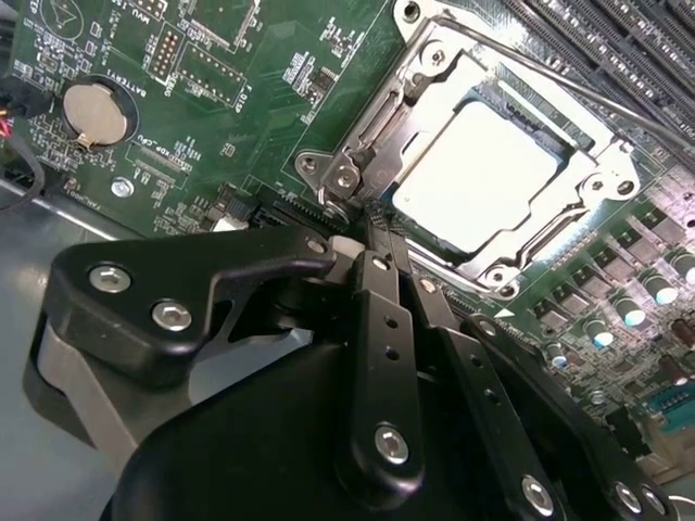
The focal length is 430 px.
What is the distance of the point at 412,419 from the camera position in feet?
0.227

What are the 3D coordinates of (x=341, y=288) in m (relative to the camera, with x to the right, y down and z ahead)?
(-0.001, 0.008, 0.111)

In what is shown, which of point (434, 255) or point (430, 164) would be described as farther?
point (434, 255)

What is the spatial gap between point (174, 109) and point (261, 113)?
0.094 feet

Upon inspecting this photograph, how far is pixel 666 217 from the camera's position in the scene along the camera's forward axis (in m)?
0.147

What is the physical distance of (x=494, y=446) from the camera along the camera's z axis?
7.1 centimetres

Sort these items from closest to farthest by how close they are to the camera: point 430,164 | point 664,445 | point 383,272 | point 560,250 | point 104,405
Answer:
point 104,405 < point 383,272 < point 430,164 < point 560,250 < point 664,445

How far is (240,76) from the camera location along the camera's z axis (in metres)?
0.134

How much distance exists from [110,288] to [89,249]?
0.010 m

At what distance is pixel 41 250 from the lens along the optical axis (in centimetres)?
14.3

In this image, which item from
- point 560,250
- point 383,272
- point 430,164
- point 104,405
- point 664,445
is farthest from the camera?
point 664,445

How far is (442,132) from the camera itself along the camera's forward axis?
0.133m

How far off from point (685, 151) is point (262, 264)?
141mm

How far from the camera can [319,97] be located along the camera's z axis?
0.446 feet

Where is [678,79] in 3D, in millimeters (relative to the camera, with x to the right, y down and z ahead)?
(98, -53, 126)

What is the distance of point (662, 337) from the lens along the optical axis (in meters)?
0.184

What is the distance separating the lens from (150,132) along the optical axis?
0.476 ft

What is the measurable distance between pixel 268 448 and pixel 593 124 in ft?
0.445

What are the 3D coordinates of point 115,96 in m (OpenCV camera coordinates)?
(-0.072, -0.051, 0.135)

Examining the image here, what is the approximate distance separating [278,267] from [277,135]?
0.064 metres

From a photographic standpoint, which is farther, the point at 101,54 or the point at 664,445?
the point at 664,445

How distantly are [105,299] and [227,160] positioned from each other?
0.299ft
